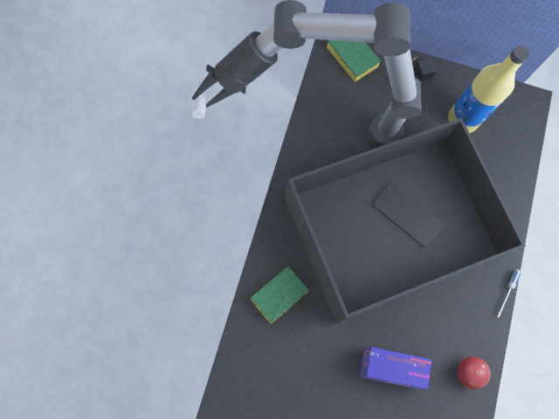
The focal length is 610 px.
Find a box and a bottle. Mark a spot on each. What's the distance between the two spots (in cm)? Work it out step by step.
Box: at (396, 367), depth ≈ 120.9 cm
Bottle: at (488, 90), depth ≈ 125.1 cm
Difference in the image plane ≈ 58.9 cm
Depth difference = 125.1 - 120.9 = 4.2 cm
Total distance = sqrt(difference in the image plane^2 + depth difference^2) = sqrt(58.9^2 + 4.2^2) = 59.0 cm
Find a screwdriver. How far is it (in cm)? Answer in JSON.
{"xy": [511, 285], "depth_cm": 132.8}
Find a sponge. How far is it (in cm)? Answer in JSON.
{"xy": [354, 58], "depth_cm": 143.7}
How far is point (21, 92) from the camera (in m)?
2.18
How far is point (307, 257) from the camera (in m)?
1.33
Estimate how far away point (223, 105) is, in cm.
222.7
